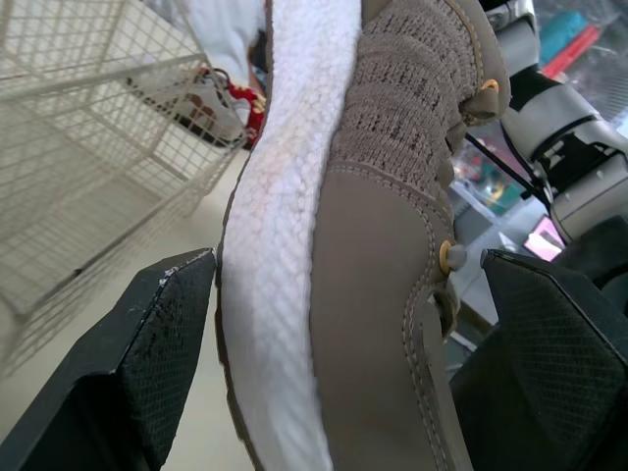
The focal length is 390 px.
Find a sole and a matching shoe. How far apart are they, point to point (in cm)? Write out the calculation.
Sole: pixel (262, 319), depth ~ 8.7 cm
Matching shoe: pixel (337, 313), depth ~ 8.9 cm
Offset across the image ~ 1.7 cm
Depth offset = 8.9 - 8.7 = 0.2 cm
Straight-line distance = sqrt(offset across the image**2 + depth offset**2) = sqrt(1.7**2 + 0.2**2) = 1.7 cm
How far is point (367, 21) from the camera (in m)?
0.129
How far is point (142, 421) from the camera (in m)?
0.062
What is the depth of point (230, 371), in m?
0.092
